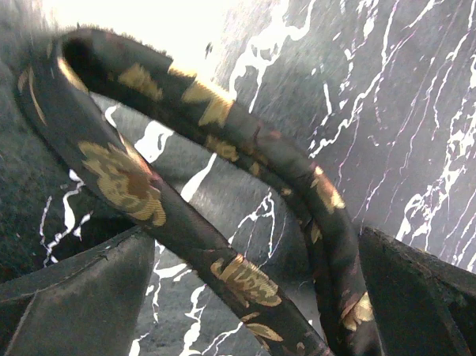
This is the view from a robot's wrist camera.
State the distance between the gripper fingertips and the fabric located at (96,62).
8.8 centimetres.
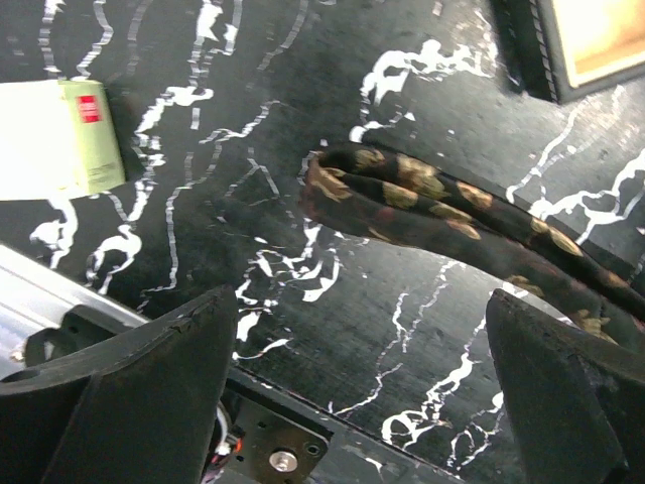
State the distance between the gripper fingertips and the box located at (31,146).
18.0 centimetres.
